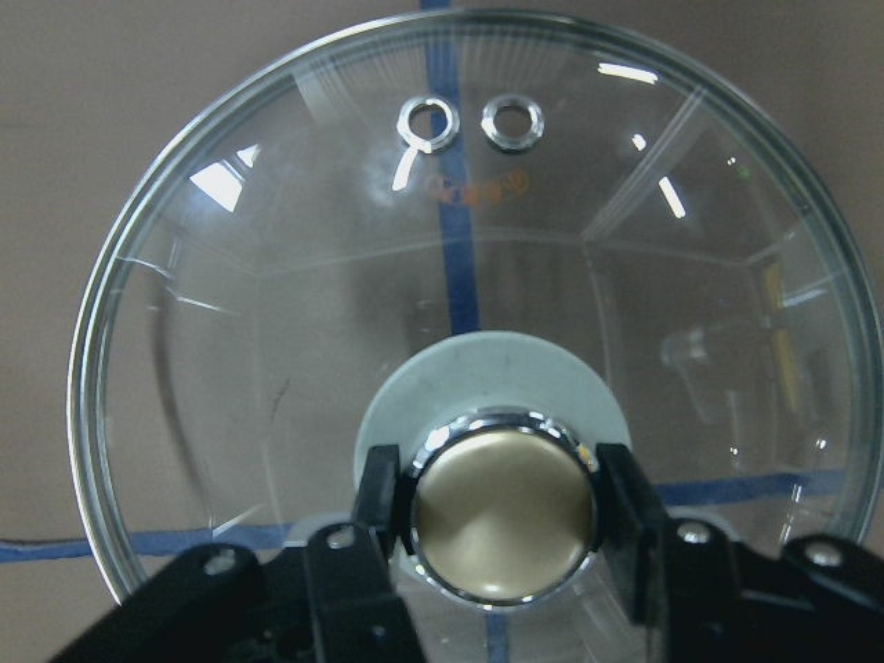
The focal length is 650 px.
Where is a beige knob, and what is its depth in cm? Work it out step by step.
Location: (504, 510)
Edges: (503, 430), (503, 602)
Size in the image = 602 - 430 = 172 px
Actual size: about 3.5 cm
Depth = focal length * actual size / size in the image = 650 * 3.5 / 172 = 13.2 cm
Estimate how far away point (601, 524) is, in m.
0.117
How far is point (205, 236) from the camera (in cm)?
22.1
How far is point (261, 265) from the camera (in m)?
0.227
